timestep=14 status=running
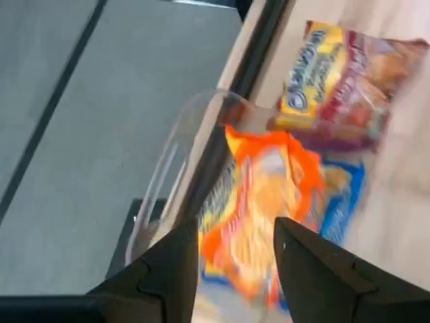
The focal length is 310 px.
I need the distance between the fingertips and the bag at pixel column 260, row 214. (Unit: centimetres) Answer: roughly 12.0 cm
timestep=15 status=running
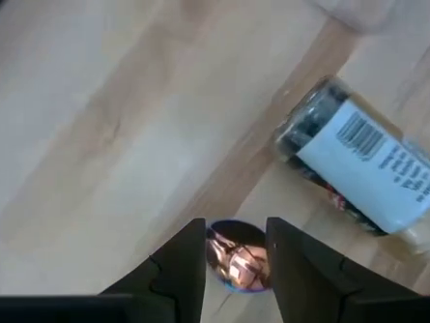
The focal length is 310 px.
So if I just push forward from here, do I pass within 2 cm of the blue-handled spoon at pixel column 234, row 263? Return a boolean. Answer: false
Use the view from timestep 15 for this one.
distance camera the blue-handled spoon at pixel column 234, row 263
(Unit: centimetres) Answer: roughly 18.9 cm
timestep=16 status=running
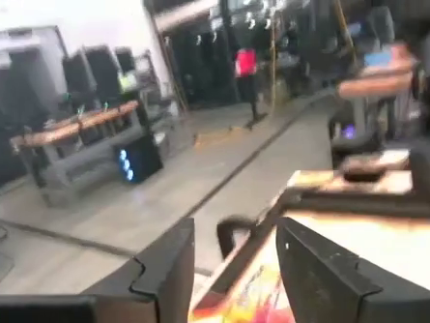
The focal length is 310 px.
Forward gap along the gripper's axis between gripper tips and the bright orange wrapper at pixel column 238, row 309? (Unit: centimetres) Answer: roughly 21.9 cm
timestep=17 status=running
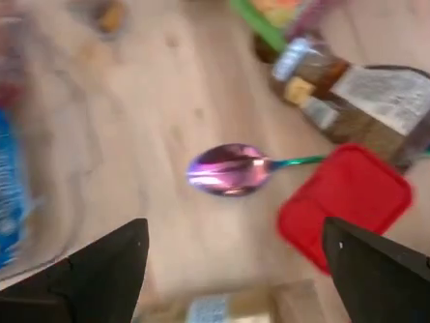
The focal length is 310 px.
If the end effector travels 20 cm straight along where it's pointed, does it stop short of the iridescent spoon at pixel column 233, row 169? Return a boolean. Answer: false
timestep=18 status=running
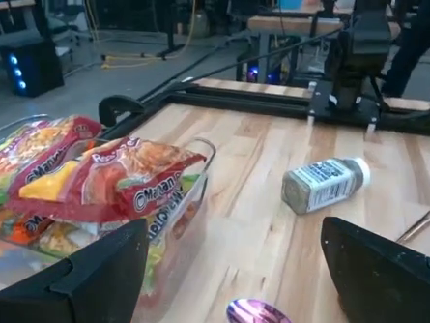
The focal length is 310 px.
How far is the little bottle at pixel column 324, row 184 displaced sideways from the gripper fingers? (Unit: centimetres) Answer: right by 12.2 cm
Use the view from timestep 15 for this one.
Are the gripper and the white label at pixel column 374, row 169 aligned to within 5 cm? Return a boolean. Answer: false
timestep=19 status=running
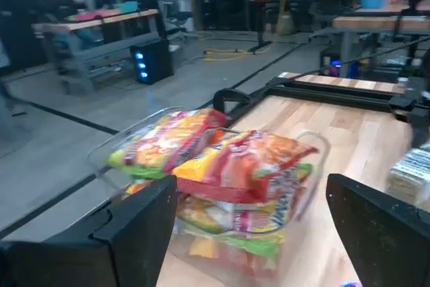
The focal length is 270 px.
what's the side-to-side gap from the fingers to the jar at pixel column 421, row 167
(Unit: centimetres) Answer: right by 23.3 cm
